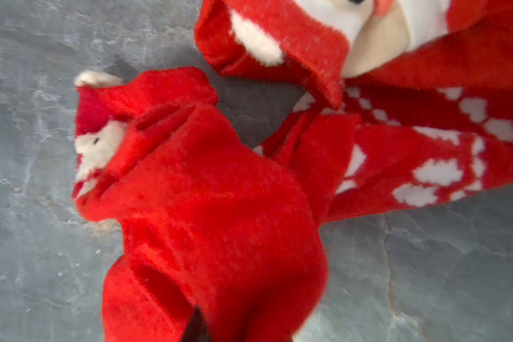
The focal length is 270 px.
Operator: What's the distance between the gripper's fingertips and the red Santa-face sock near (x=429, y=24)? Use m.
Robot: ~0.104 metres
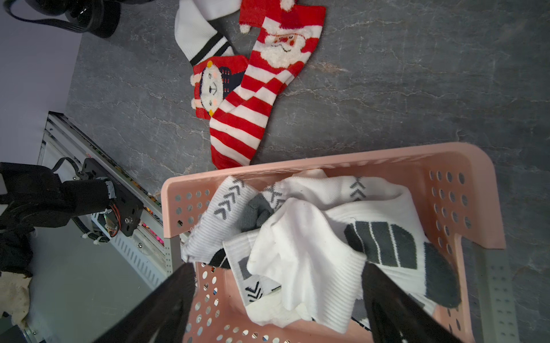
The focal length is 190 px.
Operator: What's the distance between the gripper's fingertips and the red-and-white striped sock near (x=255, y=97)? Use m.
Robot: ~0.210 metres
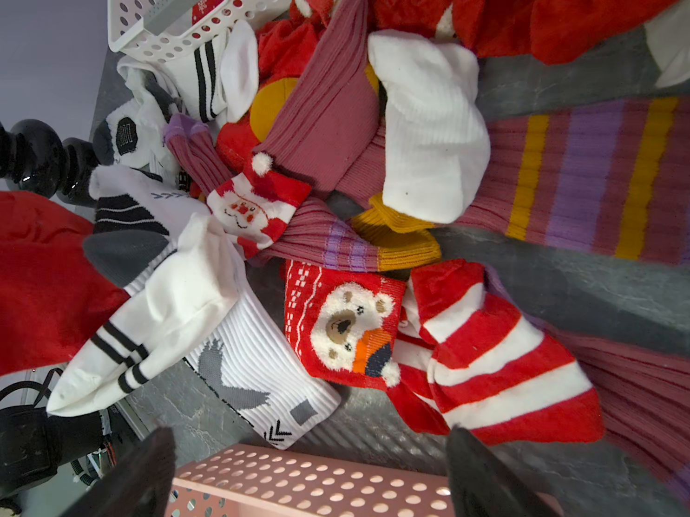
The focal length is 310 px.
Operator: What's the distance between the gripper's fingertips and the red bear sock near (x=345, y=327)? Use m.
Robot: ~0.128 metres
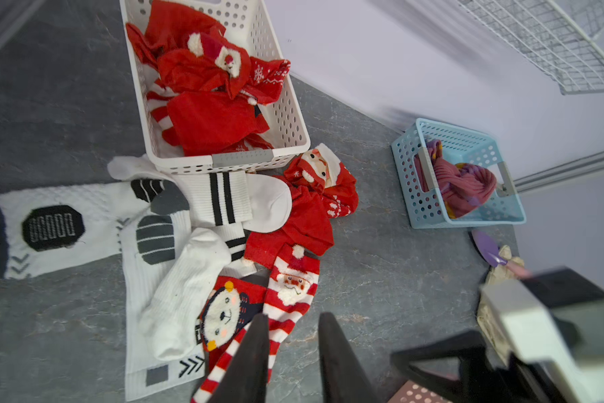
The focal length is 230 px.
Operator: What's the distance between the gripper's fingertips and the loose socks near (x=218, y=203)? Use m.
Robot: ~0.248 metres
